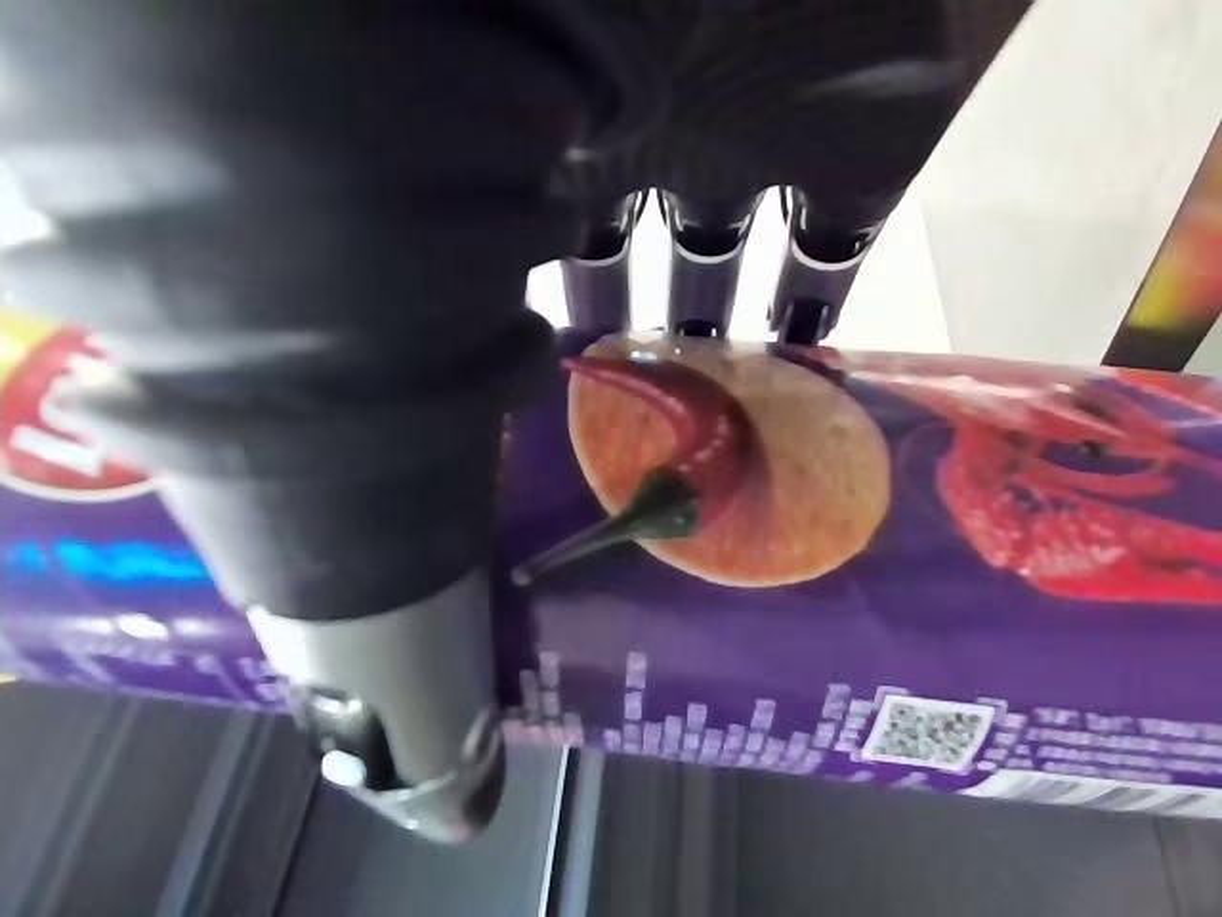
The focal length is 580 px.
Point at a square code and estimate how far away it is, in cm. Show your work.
Location: (928, 730)
Endpoints: (872, 727), (984, 741)
Size in the image = √((984 − 872)² + (741 − 727)²) = 113 px
Real size ≈ 1.6 cm
Depth = focal length × real size ÷ size in the image = 580 × 1.6 ÷ 113 = 8.2 cm
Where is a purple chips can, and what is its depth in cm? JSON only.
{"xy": [1068, 633], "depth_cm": 8.0}
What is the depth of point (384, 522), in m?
0.056
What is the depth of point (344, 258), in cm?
4.2
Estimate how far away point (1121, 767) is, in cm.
8.2
